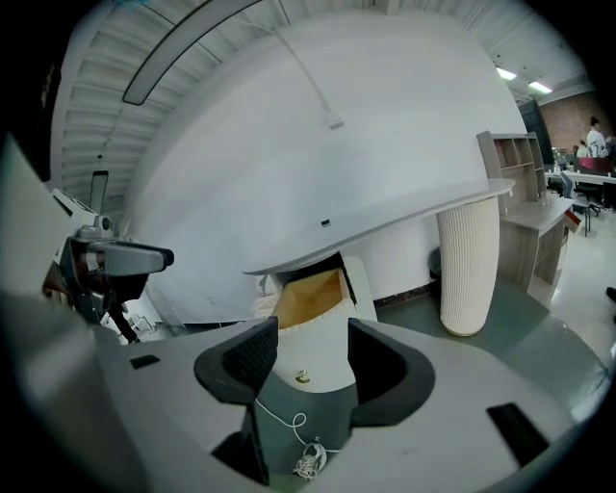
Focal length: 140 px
**Give the pixel coordinates of a small brass knob.**
(301, 376)

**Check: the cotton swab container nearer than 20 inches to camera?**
I can't spot any cotton swab container.

